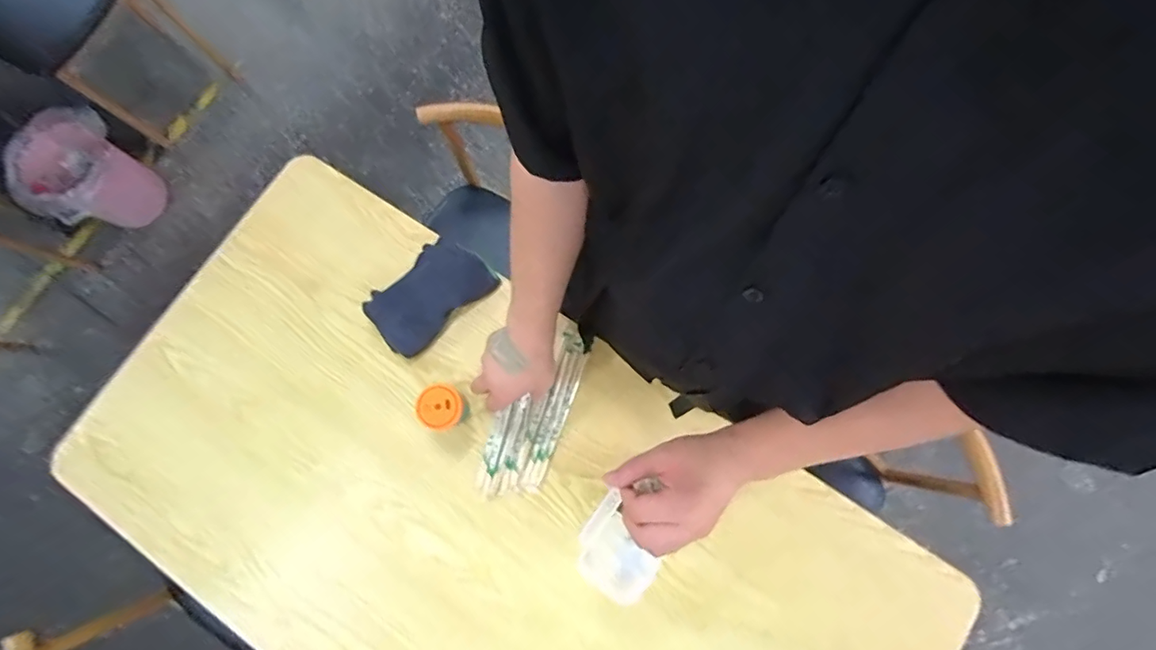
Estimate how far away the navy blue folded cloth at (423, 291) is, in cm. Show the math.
Opposite edges: (382, 338), (478, 256)
Physical size ~ 18.1 cm
Size in pixels = sqrt((478 - 382)**2 + (338 - 256)**2) = 126 px
Focal length ~ 510 px
Distance from the camera = focal length * physical size / size in pixels = 510 * 18.1 / 126 = 73.3 cm
